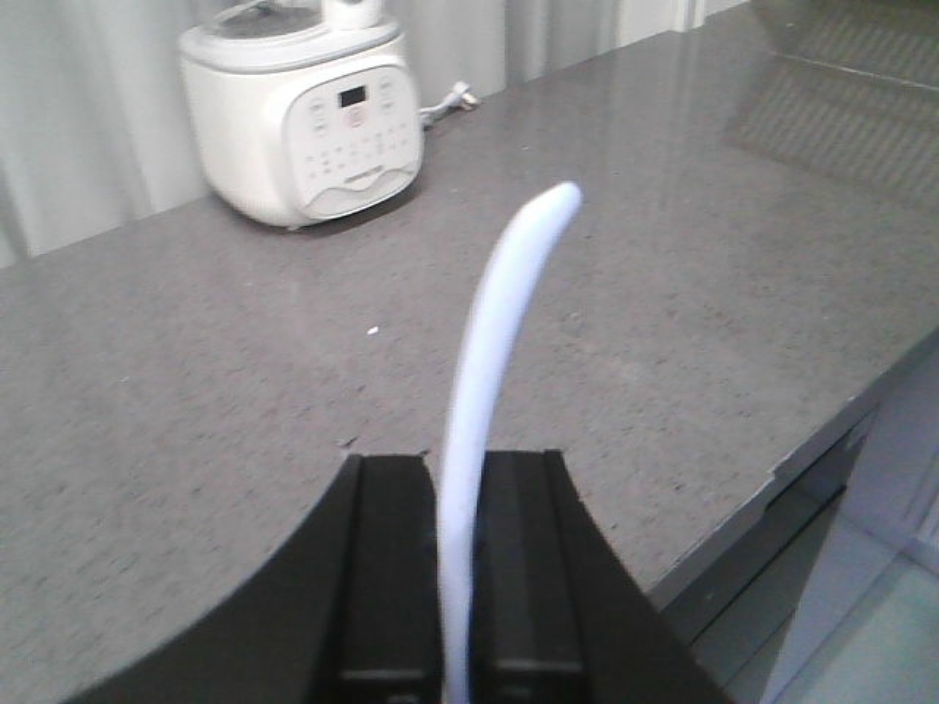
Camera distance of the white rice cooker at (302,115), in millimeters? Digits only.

645

